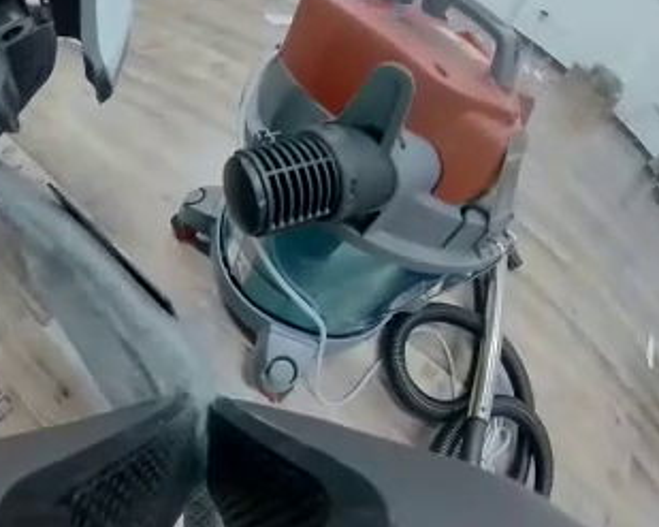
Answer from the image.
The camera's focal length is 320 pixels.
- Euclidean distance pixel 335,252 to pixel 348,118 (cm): 15.1
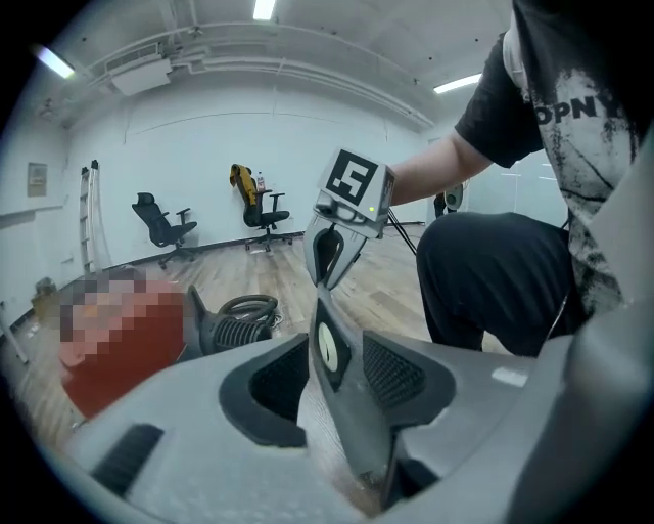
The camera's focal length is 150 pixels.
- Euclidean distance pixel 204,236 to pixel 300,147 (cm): 220.0
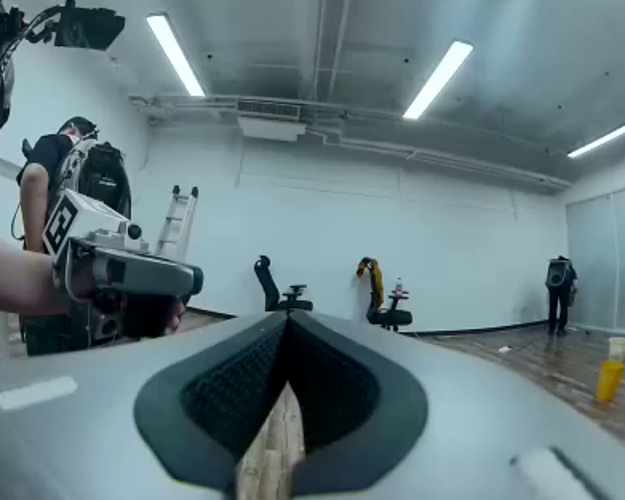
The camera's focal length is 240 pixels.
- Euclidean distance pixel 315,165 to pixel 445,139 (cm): 223.3
